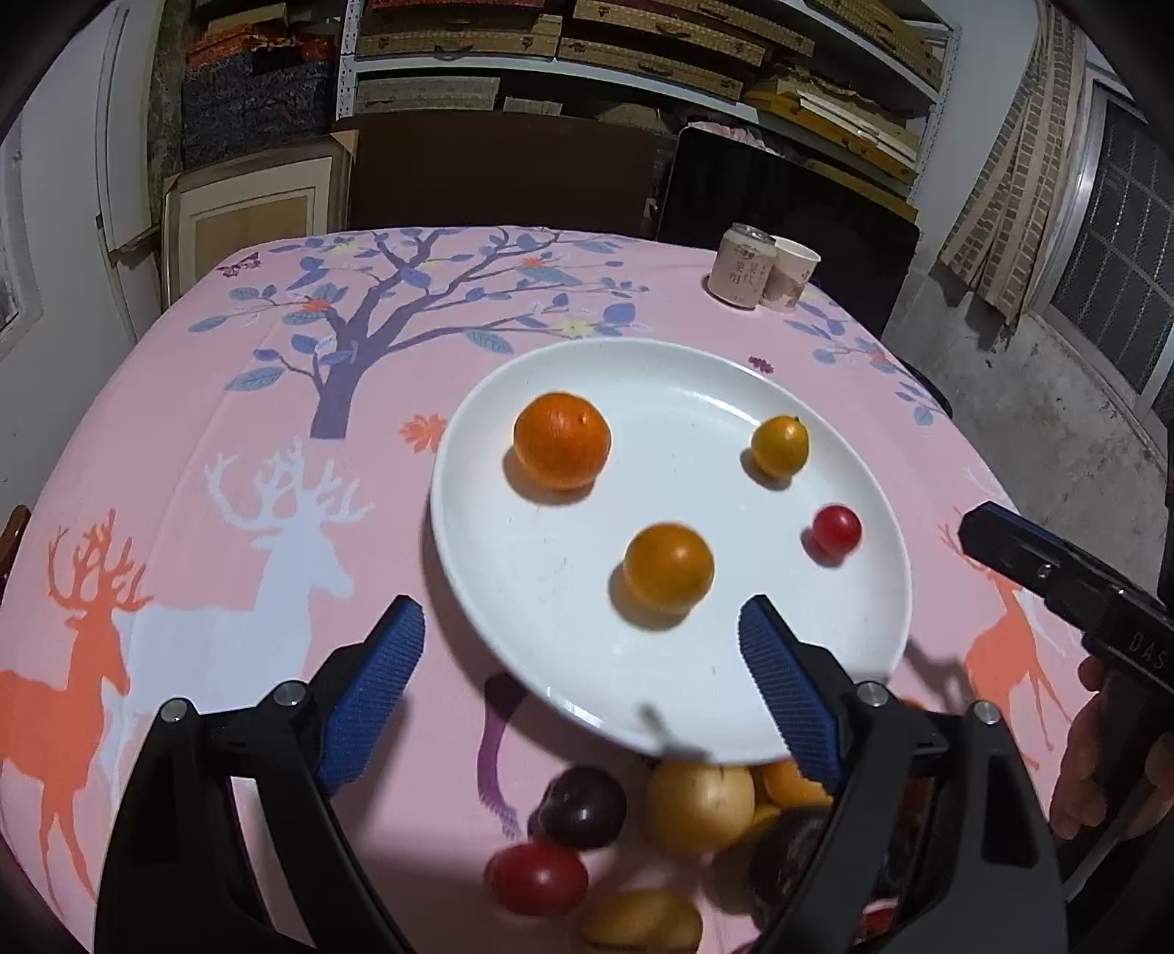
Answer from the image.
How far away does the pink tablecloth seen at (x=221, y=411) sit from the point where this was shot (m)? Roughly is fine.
0.23 metres

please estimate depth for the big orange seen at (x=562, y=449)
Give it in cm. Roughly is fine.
20 centimetres

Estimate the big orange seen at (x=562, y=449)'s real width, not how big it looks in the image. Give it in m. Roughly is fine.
0.05 metres

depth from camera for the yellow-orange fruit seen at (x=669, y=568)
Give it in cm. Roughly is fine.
17 centimetres

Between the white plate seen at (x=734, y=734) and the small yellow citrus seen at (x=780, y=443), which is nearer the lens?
the white plate

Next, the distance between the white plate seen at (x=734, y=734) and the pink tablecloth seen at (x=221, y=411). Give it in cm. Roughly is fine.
34 centimetres

